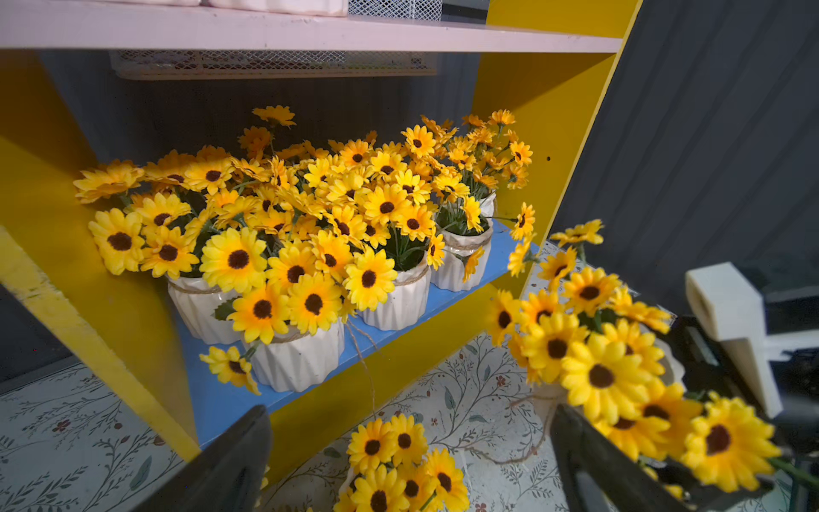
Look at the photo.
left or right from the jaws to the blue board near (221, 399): left
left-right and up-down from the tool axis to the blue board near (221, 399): 16.9 centimeters to the left / 13.6 centimeters down
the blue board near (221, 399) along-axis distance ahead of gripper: 11.3 centimeters
